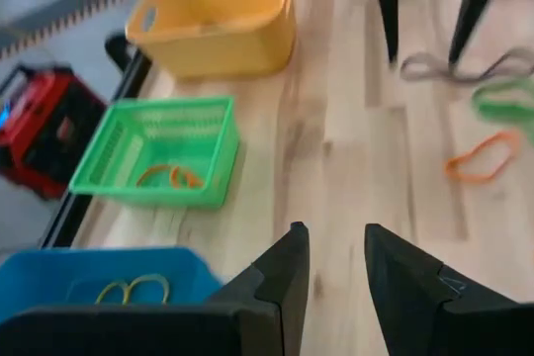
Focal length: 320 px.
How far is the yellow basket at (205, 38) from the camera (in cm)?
38.2
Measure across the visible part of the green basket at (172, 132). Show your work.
Actual span ≈ 15.1 cm
Edges: (89, 144), (236, 153)
Span in pixels = √((236 - 89)² + (153 - 144)²) = 147 px
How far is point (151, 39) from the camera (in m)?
0.37
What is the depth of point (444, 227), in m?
0.28
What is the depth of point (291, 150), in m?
0.35
